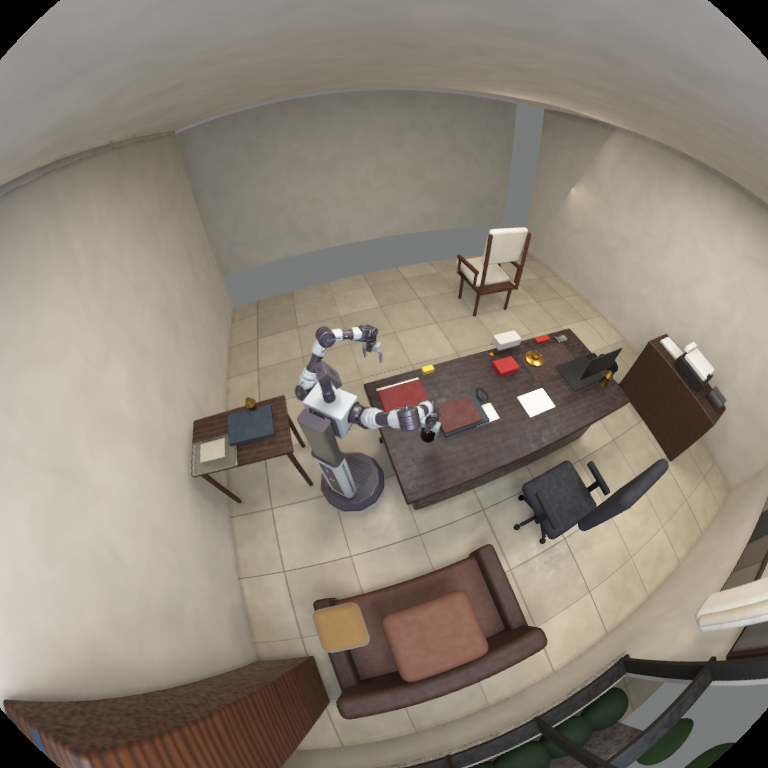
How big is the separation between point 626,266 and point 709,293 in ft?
4.65

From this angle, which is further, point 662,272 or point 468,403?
point 662,272

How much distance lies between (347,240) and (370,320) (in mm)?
2611

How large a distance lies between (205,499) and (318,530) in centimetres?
100.5

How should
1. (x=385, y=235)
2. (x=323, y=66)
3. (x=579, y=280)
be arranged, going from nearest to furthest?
(x=323, y=66)
(x=579, y=280)
(x=385, y=235)

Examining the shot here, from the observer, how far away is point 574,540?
211.2 cm

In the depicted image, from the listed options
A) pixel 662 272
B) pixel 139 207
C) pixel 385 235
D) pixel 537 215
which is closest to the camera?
pixel 139 207

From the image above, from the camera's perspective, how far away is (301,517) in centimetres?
243.7

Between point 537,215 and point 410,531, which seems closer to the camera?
point 410,531

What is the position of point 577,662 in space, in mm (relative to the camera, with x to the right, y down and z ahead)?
(1556, 2239, 1322)

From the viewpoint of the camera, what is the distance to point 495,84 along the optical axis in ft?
5.75

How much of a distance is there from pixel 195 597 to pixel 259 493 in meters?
1.27

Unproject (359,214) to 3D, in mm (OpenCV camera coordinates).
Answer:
(-475, -3286, 5234)

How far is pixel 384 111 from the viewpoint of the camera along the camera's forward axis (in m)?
3.74

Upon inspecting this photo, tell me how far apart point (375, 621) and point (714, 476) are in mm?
4474

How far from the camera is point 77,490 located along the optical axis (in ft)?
2.65

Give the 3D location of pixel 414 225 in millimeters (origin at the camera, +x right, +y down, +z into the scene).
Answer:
(640, -3328, 5747)

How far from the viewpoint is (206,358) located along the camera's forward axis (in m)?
2.97

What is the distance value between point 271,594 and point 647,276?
5.74m

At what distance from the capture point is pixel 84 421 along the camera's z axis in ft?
3.24

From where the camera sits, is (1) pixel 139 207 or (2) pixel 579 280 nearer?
(1) pixel 139 207

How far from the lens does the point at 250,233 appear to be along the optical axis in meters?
4.80

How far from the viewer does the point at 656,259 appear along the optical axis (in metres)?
2.66
